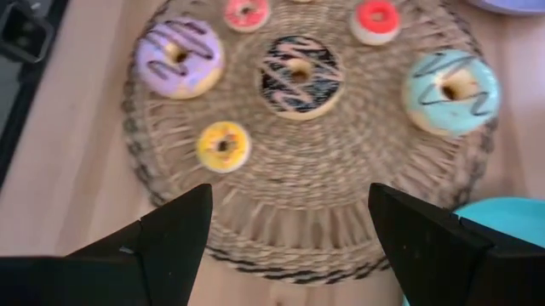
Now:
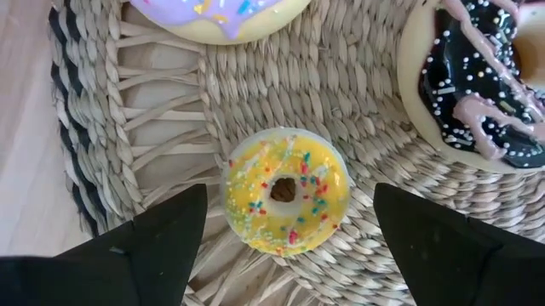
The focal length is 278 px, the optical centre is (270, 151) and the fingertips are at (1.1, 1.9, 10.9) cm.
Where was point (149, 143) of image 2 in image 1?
[166, 143]
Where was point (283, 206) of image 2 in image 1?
[222, 152]
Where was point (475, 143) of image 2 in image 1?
[283, 106]
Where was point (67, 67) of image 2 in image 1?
[130, 121]
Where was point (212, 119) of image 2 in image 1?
[191, 128]
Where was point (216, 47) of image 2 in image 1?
[188, 100]
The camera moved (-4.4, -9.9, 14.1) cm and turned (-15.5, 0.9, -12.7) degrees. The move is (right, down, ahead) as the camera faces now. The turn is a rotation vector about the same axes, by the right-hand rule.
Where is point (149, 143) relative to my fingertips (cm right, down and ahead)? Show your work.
Match in image 1: (166, 143)
Lens distortion: small
With the camera's turn undone = (166, 143) rotated by (15.5, -0.9, 12.7) degrees = (168, 40)
Disparity in y = 40 − 143 = -103 px
Pixels from centre = 40 − 151 = -111 px
Depth = (focal length × move down − pixels from centre × move ahead) ÷ disparity = (278 × (-9.9) − (-111) × 14.1) ÷ (-103) = (-2752.2 − (-1565.1)) ÷ (-103) = -1187.1 ÷ (-103) = 11.5 cm
Right of the camera = (x − centre x) × depth ÷ focal length = (149 − 270) × 11.5 ÷ 278 = -5.0 cm
Down from the camera = (y − centre y) × depth ÷ focal length = (143 − 151) × 11.5 ÷ 278 = -0.3 cm
From the fingertips = (right, down, depth) − fingertips = (-5.0, -0.3, 11.5) − (1.1, 1.9, 10.9) = (-6.1, -2.2, 0.6) cm
Is that point where the fingertips would close? no
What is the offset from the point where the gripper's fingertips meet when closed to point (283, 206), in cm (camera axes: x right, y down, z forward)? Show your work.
Match in image 1: (222, 152)
Lens distortion: small
With the camera's turn undone = (222, 152) rotated by (15.5, -0.9, 12.7) degrees = (225, 64)
Disparity in y = 64 − 206 = -142 px
Pixels from centre = 64 − 151 = -87 px
Depth = (focal length × move down − pixels from centre × move ahead) ÷ disparity = (278 × (-9.9) − (-87) × 14.1) ÷ (-142) = (-2752.2 − (-1226.7)) ÷ (-142) = -1525.5 ÷ (-142) = 10.7 cm
Right of the camera = (x − centre x) × depth ÷ focal length = (283 − 270) × 10.7 ÷ 278 = 0.5 cm
Down from the camera = (y − centre y) × depth ÷ focal length = (206 − 151) × 10.7 ÷ 278 = 2.1 cm
From the fingertips = (right, down, depth) − fingertips = (0.5, 2.1, 10.7) − (1.1, 1.9, 10.9) = (-0.6, 0.2, -0.2) cm
Is that point where the fingertips would close? yes
